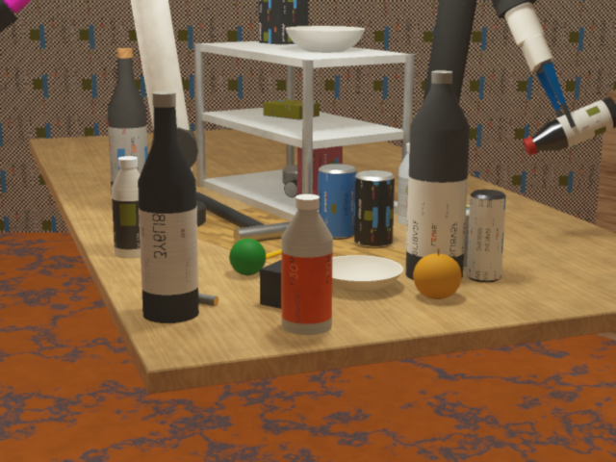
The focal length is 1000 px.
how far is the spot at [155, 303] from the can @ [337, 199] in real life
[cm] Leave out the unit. 49
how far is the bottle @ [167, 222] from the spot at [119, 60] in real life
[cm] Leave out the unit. 75
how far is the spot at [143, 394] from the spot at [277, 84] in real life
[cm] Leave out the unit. 198
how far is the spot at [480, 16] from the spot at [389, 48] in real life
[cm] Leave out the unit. 43
